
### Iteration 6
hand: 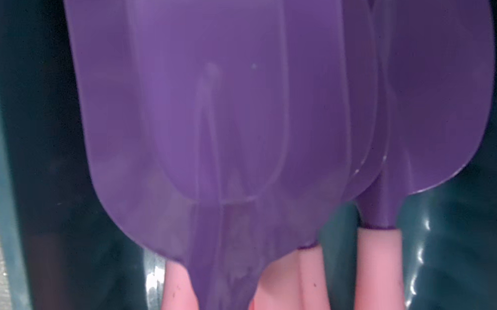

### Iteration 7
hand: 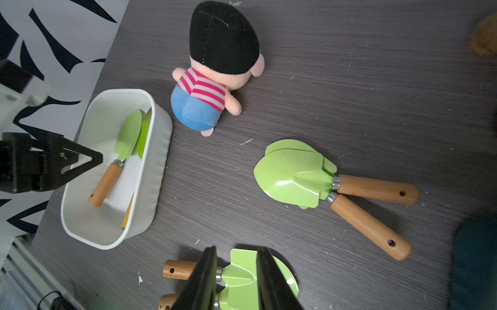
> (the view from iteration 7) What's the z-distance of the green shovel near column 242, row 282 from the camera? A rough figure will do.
246mm.
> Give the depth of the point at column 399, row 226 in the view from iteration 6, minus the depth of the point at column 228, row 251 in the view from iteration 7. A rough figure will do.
-114mm.
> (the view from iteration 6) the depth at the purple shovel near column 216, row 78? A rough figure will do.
86mm.
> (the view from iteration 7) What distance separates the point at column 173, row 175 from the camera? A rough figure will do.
323mm.
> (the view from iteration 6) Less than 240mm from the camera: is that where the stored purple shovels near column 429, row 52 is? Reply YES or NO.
YES.
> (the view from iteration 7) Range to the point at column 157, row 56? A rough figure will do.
400mm.
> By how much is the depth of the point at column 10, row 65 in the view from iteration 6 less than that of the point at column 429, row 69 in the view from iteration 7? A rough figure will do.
152mm.
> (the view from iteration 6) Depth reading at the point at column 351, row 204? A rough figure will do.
150mm.
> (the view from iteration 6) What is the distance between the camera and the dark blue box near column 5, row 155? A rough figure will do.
77mm.
